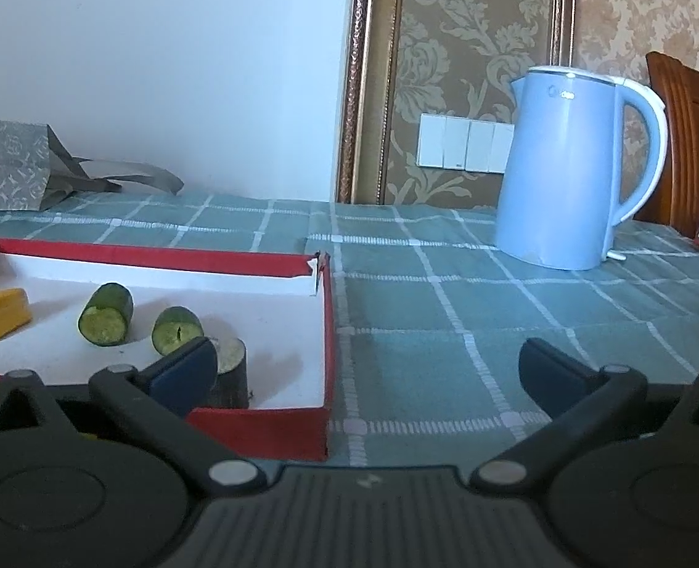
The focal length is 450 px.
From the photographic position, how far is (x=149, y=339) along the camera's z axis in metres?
0.29

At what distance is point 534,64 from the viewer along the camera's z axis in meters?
0.70

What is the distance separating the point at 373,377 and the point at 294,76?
64.2 centimetres

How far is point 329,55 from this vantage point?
74.2 cm

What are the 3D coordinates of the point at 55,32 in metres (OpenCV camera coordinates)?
(-0.587, -0.466, 0.661)

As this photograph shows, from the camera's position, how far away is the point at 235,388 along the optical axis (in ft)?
0.73

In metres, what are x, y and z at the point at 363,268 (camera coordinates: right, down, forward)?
(0.013, -0.015, 0.448)

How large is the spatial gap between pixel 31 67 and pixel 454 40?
2.686ft

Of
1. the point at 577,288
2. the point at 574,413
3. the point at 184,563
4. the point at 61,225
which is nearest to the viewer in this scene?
the point at 184,563

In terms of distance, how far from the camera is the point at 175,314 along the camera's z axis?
27.1 centimetres

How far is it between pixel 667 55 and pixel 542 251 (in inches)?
28.13

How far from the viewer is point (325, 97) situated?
2.529ft

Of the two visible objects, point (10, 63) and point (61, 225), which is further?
point (10, 63)

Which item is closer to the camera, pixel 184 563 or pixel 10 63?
pixel 184 563

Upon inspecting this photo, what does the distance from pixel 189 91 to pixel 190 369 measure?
768 mm

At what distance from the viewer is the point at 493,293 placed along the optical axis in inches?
16.44

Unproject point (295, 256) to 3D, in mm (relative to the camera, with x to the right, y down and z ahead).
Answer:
(-43, -22, 366)

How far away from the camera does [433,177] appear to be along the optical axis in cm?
75.5

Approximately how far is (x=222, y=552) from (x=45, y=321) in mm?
317

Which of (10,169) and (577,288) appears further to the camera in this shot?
(10,169)

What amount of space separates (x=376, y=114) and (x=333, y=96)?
12.2cm

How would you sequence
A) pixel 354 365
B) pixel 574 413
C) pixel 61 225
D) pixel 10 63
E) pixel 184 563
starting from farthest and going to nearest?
pixel 10 63
pixel 61 225
pixel 354 365
pixel 574 413
pixel 184 563

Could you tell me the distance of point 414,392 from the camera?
0.889 ft
